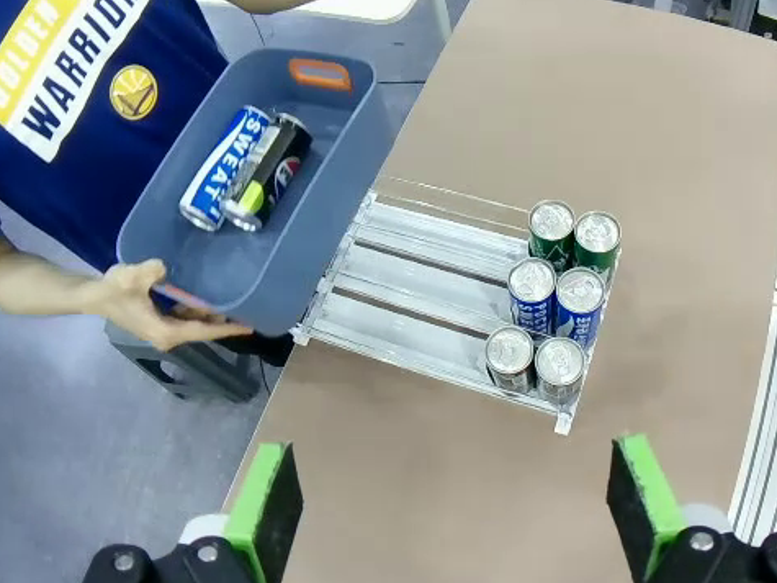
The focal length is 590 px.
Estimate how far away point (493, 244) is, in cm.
79.2
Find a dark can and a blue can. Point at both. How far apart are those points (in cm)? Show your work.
Dark can: pixel (283, 146), depth ≈ 63.4 cm
Blue can: pixel (200, 203), depth ≈ 61.6 cm
Difference across the image ≈ 11.3 cm
Depth difference = 63.4 - 61.6 = 1.8 cm
Straight-line distance = √(difference across the image² + depth difference²) = √(11.3² + 1.8²) = 11.4 cm
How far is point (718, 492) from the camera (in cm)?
62.1
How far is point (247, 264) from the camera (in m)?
0.640
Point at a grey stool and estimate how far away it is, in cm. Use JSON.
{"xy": [208, 369], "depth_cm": 150.2}
